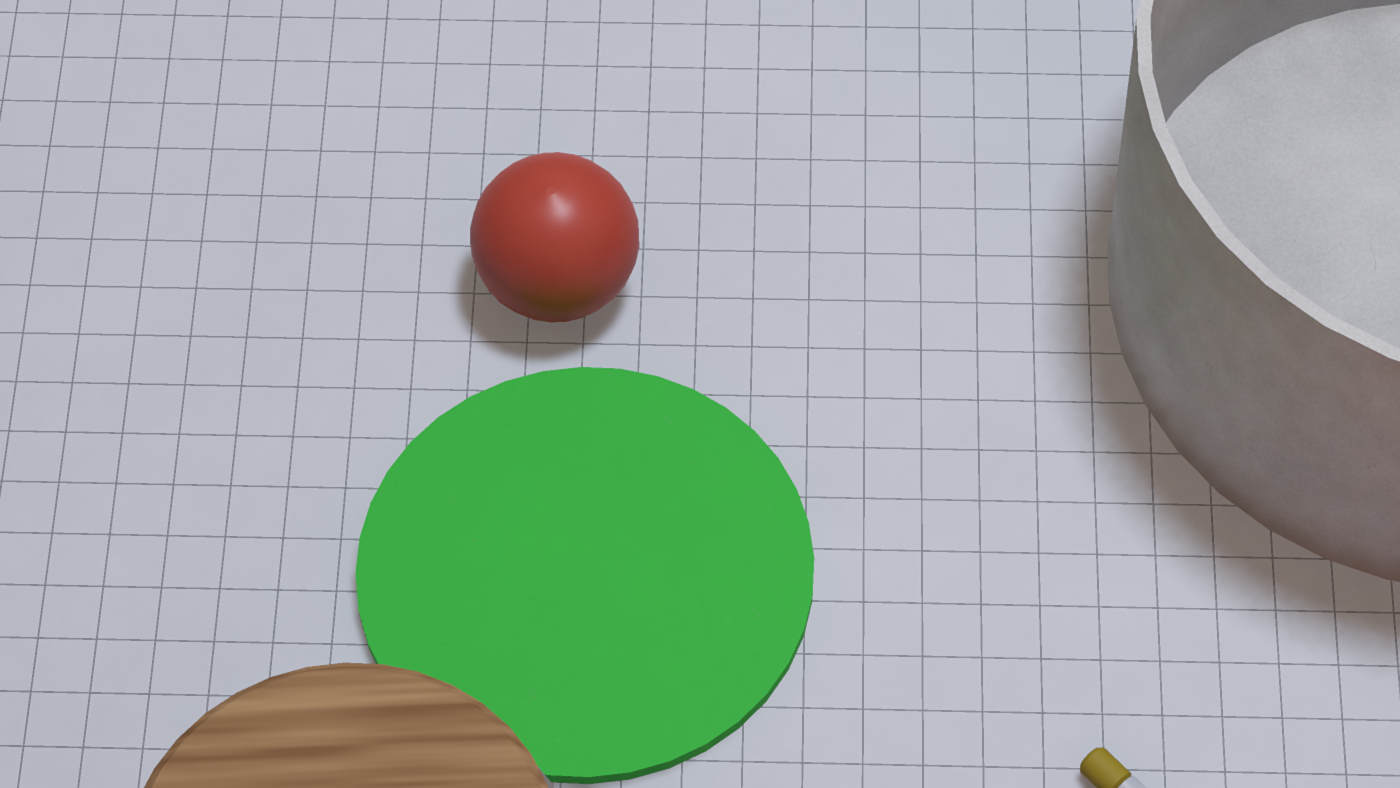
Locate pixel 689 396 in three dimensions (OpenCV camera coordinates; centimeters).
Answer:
(-0.2, 0.1, 81.3)

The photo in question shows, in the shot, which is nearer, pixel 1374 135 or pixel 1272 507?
pixel 1272 507

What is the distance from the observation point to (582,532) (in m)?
0.796

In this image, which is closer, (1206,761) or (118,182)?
(1206,761)

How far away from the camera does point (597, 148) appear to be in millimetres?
853

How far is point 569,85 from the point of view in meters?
0.862

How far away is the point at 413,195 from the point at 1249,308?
0.719 ft

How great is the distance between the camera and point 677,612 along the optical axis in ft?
2.576

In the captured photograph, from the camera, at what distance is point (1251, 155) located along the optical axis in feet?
2.772

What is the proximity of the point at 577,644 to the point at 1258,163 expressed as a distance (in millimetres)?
207

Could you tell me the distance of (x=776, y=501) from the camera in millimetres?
799

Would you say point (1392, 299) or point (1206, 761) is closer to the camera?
point (1206, 761)

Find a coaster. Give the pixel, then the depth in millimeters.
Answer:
[591, 567], 791 millimeters

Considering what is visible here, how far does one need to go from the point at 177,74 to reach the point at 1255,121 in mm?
266

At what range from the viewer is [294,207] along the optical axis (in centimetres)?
84.5

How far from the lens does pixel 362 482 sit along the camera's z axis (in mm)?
807

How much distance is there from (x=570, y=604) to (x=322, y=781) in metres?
0.157

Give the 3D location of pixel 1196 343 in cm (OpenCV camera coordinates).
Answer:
(10.9, -1.1, 76.6)
